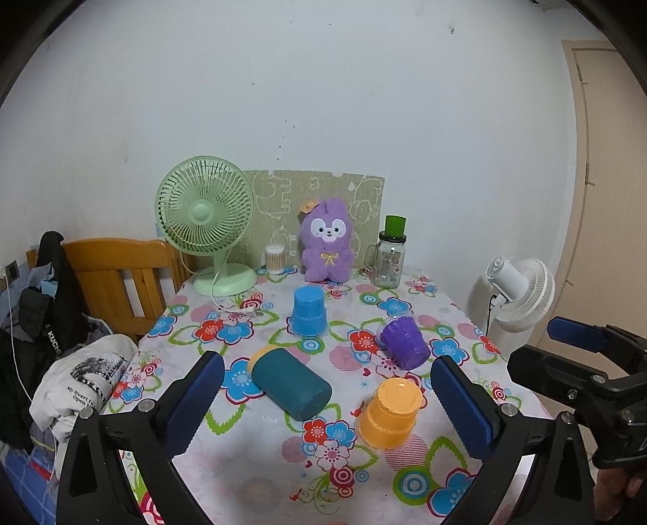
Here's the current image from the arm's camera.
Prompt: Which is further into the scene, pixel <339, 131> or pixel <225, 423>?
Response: pixel <339, 131>

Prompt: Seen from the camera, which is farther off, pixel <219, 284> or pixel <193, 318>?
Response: pixel <219, 284>

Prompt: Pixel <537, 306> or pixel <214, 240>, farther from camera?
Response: pixel <537, 306>

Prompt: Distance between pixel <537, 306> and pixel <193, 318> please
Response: approx. 0.972 metres

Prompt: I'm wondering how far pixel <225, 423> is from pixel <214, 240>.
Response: approx. 0.359 metres

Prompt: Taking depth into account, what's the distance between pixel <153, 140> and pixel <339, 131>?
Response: approx. 0.543 metres

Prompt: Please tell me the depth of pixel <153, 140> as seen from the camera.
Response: approx. 0.500 metres

